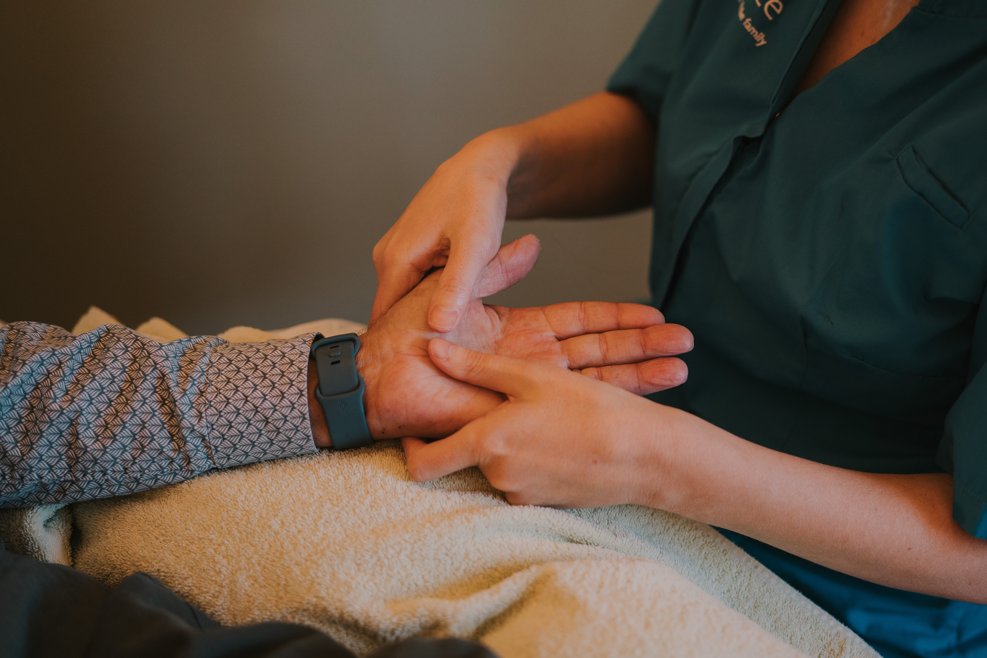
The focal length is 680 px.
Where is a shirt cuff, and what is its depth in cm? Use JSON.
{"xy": [258, 401], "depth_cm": 38.6}
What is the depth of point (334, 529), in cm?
34.6
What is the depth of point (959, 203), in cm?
33.8
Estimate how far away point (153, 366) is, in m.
0.387
